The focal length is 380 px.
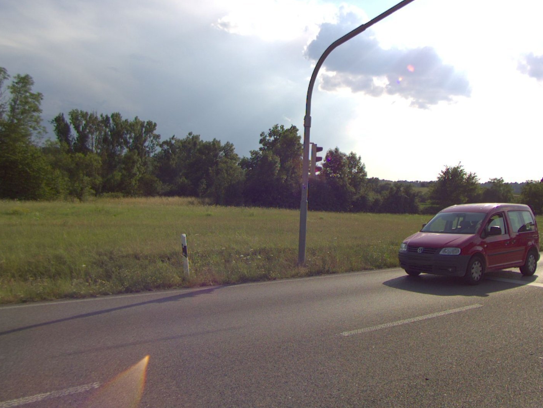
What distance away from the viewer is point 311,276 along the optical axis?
9123 mm

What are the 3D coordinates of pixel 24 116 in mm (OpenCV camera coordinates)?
(-26608, -9039, 41390)

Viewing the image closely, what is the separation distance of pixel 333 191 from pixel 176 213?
4350 cm

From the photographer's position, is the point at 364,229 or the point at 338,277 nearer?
the point at 338,277

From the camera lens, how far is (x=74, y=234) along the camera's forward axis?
10139 mm

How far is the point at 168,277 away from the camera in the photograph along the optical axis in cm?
793

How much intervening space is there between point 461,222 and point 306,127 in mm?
5217

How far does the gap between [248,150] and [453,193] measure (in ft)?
130

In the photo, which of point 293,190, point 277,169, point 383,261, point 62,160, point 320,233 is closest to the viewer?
point 383,261

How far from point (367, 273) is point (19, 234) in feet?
30.1

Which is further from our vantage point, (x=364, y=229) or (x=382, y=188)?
(x=382, y=188)

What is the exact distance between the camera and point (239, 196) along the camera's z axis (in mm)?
51407

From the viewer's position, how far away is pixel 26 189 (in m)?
40.9

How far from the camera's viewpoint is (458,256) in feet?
27.9

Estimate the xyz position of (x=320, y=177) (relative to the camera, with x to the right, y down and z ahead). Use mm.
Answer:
(7086, -3629, 54786)

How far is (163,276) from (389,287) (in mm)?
4731

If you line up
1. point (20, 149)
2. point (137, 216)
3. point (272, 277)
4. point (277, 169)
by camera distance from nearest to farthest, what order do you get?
point (272, 277), point (137, 216), point (20, 149), point (277, 169)

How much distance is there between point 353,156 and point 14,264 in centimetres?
6014

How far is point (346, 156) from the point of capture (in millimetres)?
64117

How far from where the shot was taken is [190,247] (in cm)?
1007

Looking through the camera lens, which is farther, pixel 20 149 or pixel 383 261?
pixel 20 149

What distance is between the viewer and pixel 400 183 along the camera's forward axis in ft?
210

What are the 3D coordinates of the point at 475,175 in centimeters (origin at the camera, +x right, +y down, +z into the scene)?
(3834, -515, 7057)
